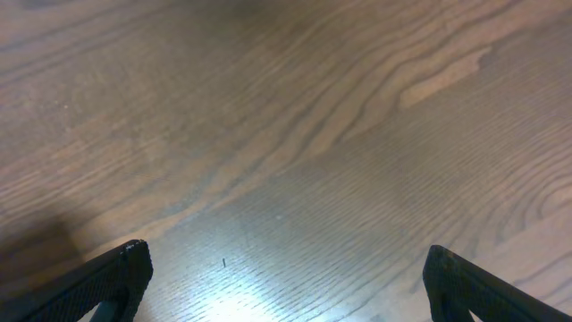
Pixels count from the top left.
Work out how far the spot at column 540, row 88 is from the camera's viewpoint. -> In this image, the depth of the spot at column 540, row 88 is roughly 31.6cm.
which one is more distant the spot at column 73, row 156 or the spot at column 121, row 254 -> When the spot at column 73, row 156 and the spot at column 121, row 254 are compared by camera distance, the farther is the spot at column 73, row 156.
Estimate how far from the lens the spot at column 376, row 244 is. -> The spot at column 376, row 244 sits 30.5cm from the camera.
What's the spatial distance between the spot at column 138, row 201 and the spot at column 540, row 88? -> The direct distance between the spot at column 138, row 201 and the spot at column 540, row 88 works out to 44.3cm.
